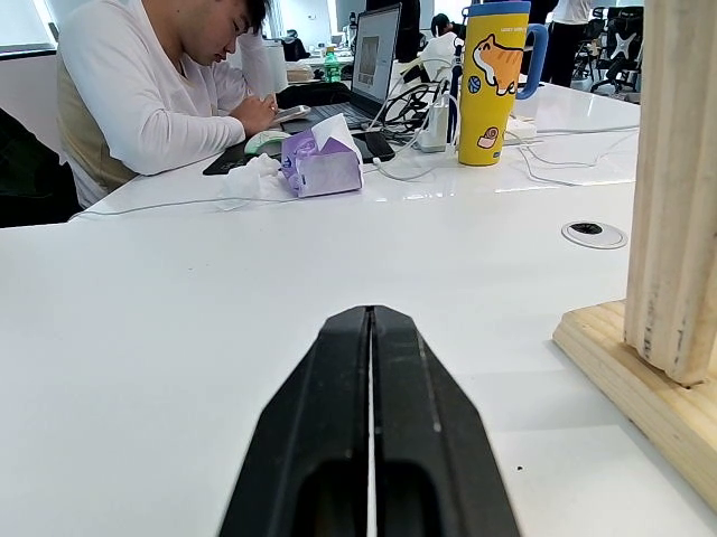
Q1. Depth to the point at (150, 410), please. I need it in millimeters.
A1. 208

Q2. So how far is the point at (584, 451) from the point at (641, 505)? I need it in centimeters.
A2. 2.9

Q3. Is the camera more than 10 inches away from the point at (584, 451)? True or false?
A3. False.

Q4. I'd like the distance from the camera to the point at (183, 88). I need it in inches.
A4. 30.6

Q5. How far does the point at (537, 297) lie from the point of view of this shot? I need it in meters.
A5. 0.274

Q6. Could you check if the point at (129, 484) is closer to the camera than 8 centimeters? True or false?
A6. False.

